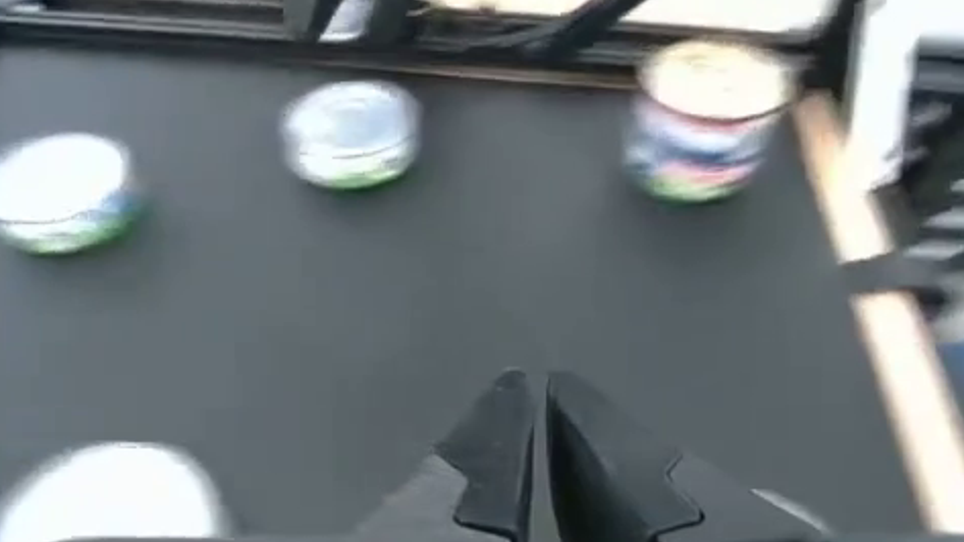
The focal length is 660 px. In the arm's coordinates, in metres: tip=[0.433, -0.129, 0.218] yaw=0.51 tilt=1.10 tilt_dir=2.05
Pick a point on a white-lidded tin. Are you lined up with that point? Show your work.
White-lidded tin: at (51, 192)
Spot straight below the gripper: below the picture
Gap right in the picture ~ -0.261 m
Gap up in the picture ~ 0.265 m
Picture right, in the arm's axes = (cos(yaw), sin(yaw)) = (cos(0.51), sin(0.51)) = (0.873, 0.488)
Picture up, in the arm's axes = (-sin(yaw), cos(yaw)) = (-0.488, 0.873)
Move = gap right * picture right + gap up * picture up = -0.261 * (0.873, 0.488) + 0.265 * (-0.488, 0.873) = (-0.357, 0.104) m
Goal = tip + move = (0.433, -0.129) + (-0.357, 0.104) = (0.076, -0.025) m
Length of the move = sqrt((-0.357)**2 + 0.104**2) = 0.372 m
Lined up (within 0.02 m)? 0.372 >= 0.02, so no
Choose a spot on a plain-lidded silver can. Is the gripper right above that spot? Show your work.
Plain-lidded silver can: at (714, 94)
Spot straight below the gripper: below the picture
Gap right in the picture ~ 0.155 m
Gap up in the picture ~ 0.319 m
Picture right, in the arm's axes = (cos(yaw), sin(yaw)) = (cos(0.51), sin(0.51)) = (0.873, 0.488)
Picture up, in the arm's axes = (-sin(yaw), cos(yaw)) = (-0.488, 0.873)
Move = gap right * picture right + gap up * picture up = 0.155 * (0.873, 0.488) + 0.319 * (-0.488, 0.873) = (-0.020, 0.354) m
Goal = tip + move = (0.433, -0.129) + (-0.020, 0.354) = (0.413, 0.225) m
Length of the move = sqrt((-0.020)**2 + 0.354**2) = 0.355 m
Lined up (within 0.02 m)? 0.355 >= 0.02, so no
